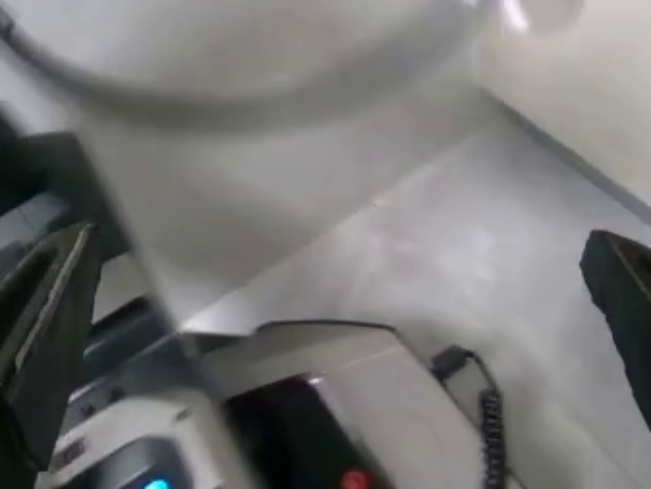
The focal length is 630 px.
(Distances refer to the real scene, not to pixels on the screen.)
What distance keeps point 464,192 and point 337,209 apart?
0.673 feet

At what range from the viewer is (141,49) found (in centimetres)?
73.4

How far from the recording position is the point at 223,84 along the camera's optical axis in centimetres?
81.1

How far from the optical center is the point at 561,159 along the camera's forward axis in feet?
3.17

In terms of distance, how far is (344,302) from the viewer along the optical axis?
0.95m

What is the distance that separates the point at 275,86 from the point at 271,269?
0.33 metres

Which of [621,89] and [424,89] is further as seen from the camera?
[424,89]

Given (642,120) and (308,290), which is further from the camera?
(308,290)

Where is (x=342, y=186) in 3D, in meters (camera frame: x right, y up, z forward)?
(0.027, 0.092, 1.019)

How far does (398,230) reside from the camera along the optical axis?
3.292ft

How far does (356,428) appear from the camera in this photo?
26.53 inches

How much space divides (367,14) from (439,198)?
0.31 m

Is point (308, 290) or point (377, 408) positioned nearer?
point (377, 408)

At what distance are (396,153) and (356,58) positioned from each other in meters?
0.20

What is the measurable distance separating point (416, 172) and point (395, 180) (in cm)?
3.7

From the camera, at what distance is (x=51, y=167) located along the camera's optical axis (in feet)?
1.88

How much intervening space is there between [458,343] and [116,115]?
20.92 inches

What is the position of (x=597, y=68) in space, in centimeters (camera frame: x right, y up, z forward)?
(28.3, 18.3, 67.2)

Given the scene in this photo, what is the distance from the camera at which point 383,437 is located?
67.0cm

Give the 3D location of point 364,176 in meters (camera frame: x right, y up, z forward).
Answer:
(0.061, 0.108, 1.027)

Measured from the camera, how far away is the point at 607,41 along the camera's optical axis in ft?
2.07
